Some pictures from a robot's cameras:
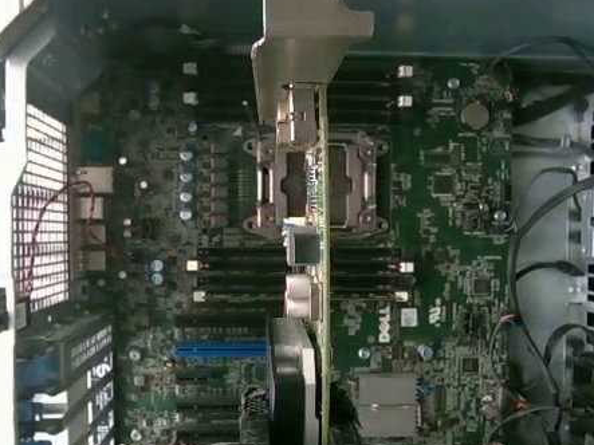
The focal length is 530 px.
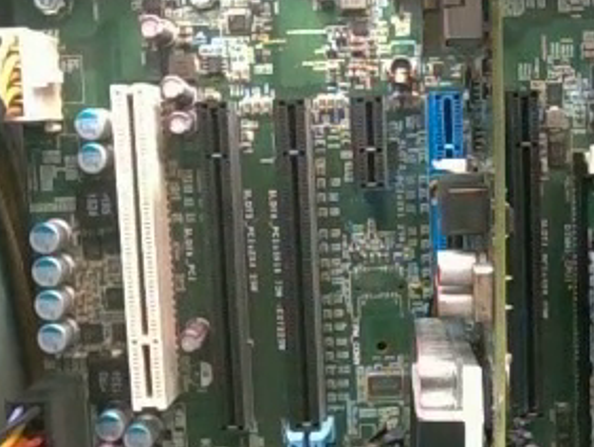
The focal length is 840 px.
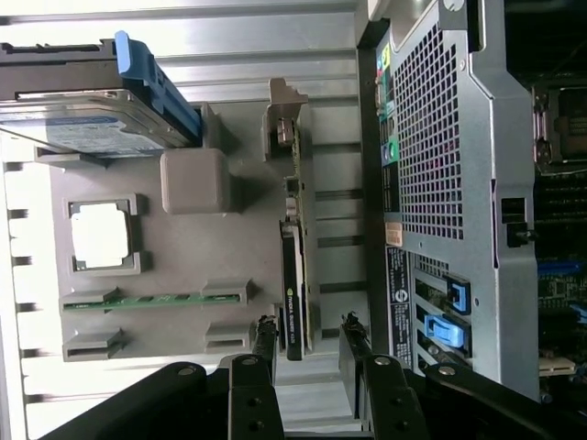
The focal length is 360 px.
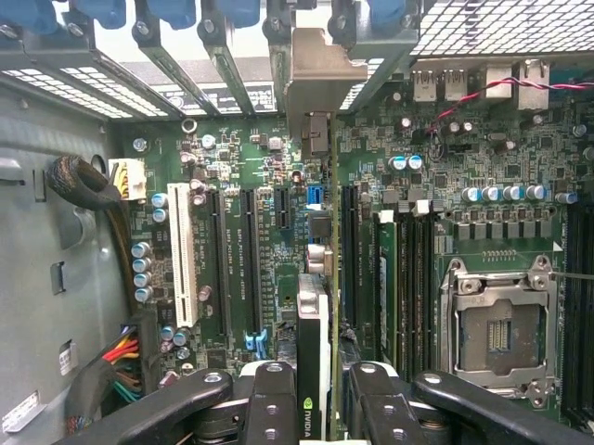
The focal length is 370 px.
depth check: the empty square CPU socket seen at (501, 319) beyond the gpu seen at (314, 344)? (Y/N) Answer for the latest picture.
Y
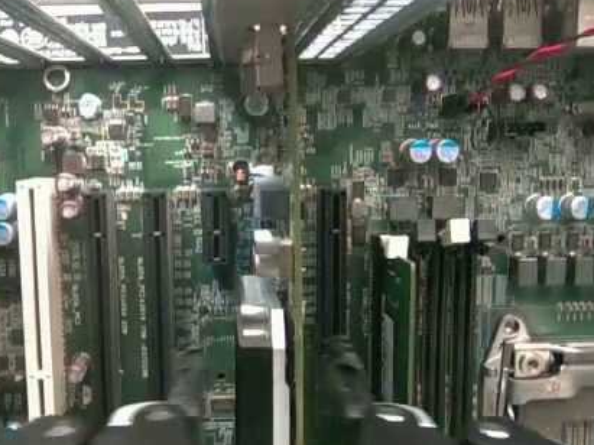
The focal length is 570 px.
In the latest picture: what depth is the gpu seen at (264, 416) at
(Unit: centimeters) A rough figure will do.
about 14 centimeters
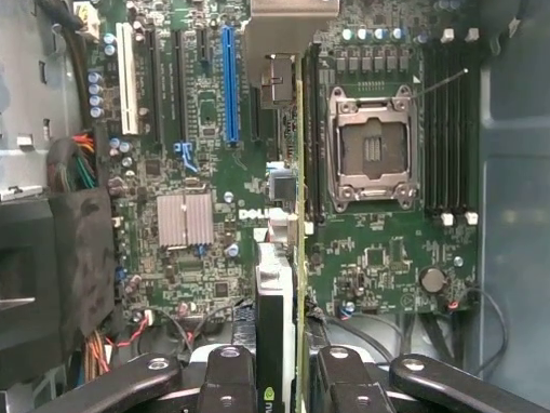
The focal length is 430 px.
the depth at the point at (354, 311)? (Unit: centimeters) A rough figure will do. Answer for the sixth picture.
about 37 centimeters
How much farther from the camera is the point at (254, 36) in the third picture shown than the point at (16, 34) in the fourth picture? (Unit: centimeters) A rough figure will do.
19 centimeters
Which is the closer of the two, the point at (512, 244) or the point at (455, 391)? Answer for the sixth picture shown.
the point at (455, 391)
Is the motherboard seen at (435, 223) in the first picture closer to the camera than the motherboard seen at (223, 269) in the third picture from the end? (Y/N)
N
